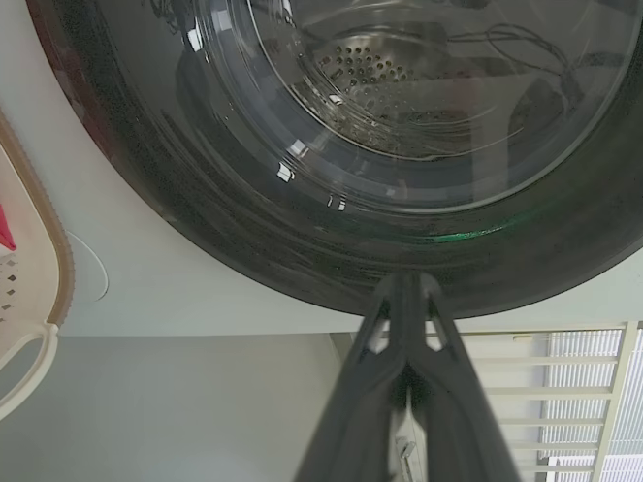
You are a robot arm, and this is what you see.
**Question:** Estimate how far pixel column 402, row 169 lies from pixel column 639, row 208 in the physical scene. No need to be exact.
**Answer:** 20 cm.

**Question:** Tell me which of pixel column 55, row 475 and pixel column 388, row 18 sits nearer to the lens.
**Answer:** Pixel column 388, row 18.

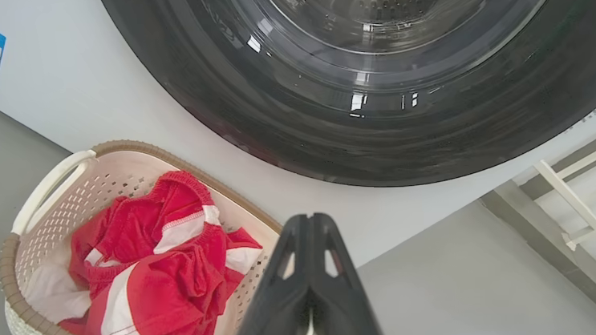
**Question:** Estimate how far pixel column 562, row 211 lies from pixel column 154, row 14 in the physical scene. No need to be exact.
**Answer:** 186 cm.

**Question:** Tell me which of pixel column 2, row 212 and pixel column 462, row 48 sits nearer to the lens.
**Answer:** Pixel column 462, row 48.

